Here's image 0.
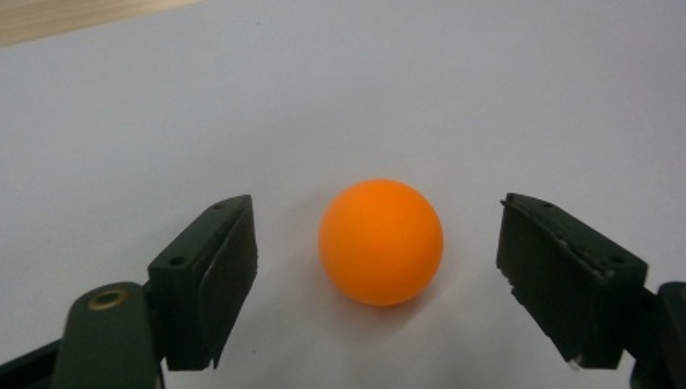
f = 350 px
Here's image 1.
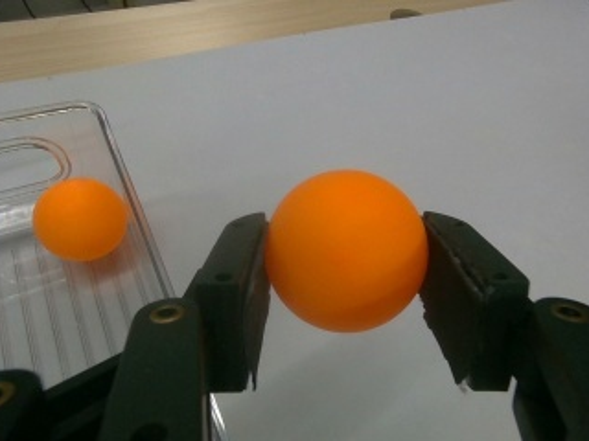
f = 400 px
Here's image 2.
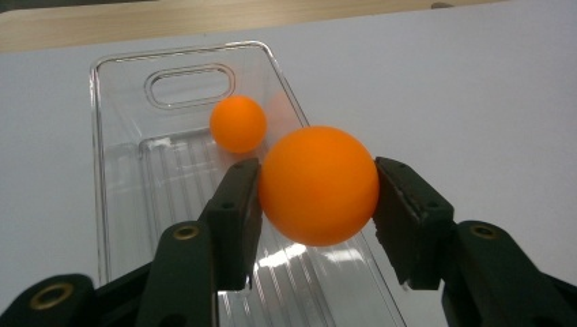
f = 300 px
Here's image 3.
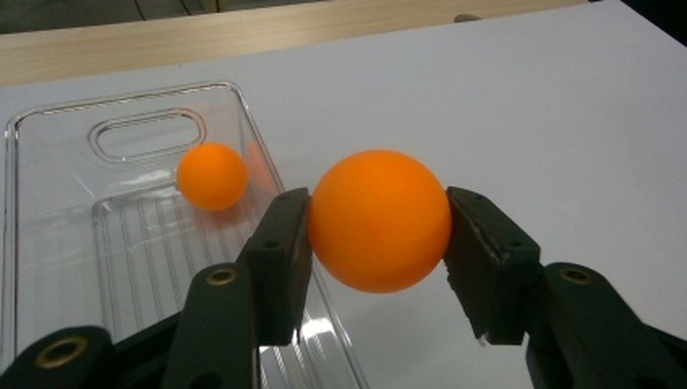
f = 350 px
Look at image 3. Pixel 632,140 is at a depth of 33.4 cm.
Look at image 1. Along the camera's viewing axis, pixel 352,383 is 19.7 cm out.
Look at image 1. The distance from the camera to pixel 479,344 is 7.0 cm.
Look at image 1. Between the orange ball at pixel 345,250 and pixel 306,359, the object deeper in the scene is pixel 306,359.
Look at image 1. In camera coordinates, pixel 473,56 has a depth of 37.1 cm.
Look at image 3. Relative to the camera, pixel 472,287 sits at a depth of 7.9 cm.
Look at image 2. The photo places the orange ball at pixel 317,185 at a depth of 7.3 cm.
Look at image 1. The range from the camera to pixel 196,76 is 29.5 cm.
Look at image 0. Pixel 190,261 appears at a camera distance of 6.4 cm.
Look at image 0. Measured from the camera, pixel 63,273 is 12.0 cm away.
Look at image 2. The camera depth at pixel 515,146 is 27.2 cm.
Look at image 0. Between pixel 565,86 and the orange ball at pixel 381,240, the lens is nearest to the orange ball at pixel 381,240.
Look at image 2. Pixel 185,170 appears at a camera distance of 21.2 cm.
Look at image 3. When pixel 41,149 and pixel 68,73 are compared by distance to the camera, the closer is pixel 41,149.
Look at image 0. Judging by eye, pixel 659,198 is 15.8 cm from the camera.
